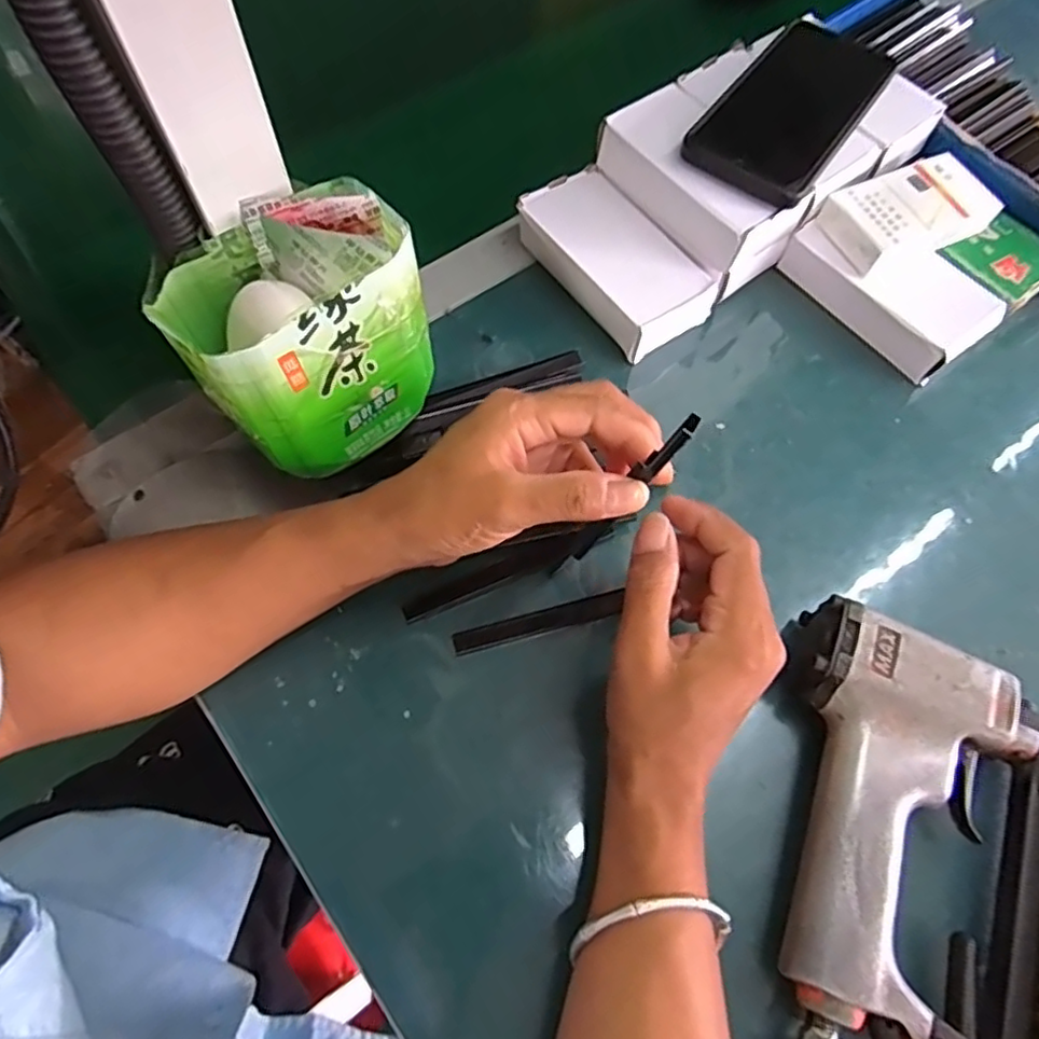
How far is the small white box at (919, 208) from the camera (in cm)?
42.8
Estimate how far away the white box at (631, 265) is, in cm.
43.4
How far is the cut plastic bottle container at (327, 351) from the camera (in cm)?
31.5
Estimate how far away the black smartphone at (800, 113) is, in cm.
41.9
